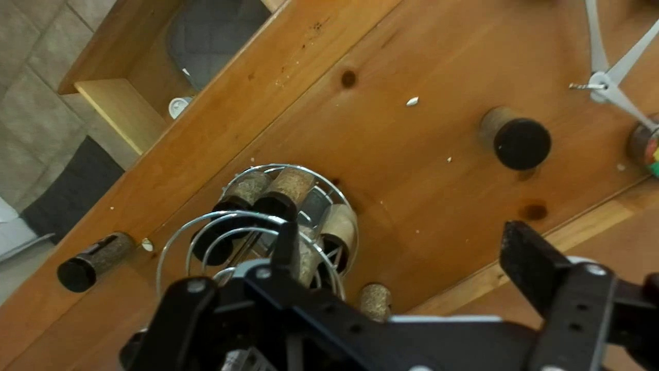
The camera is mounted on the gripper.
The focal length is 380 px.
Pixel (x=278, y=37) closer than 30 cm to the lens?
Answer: Nope
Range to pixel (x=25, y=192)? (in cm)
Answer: 172.6 cm
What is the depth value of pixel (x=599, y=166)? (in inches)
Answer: 15.9 in
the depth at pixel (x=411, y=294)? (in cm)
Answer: 50.5 cm
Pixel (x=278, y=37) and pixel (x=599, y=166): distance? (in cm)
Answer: 37.3 cm
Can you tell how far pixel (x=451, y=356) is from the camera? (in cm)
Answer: 8.5 cm
